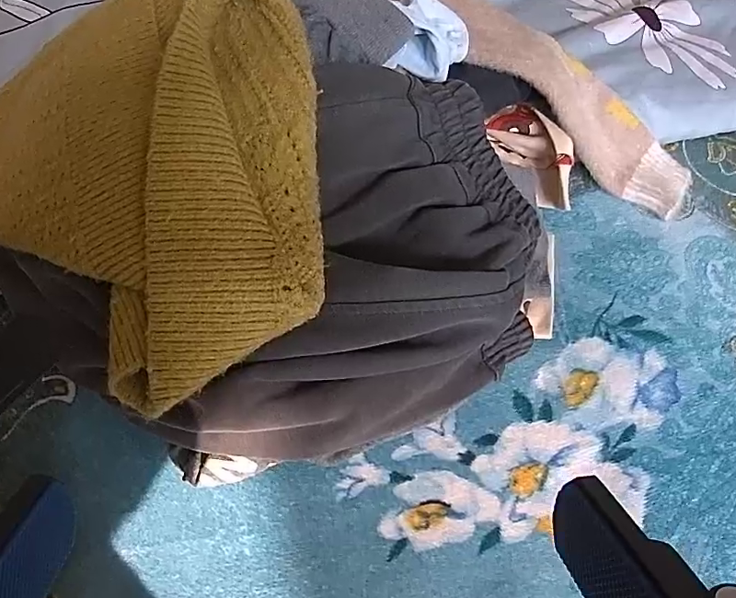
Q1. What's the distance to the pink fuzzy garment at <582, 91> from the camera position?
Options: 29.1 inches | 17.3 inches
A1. 17.3 inches

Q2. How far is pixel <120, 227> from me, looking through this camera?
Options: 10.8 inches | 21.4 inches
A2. 10.8 inches

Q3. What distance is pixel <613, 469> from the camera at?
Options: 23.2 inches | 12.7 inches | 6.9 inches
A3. 12.7 inches

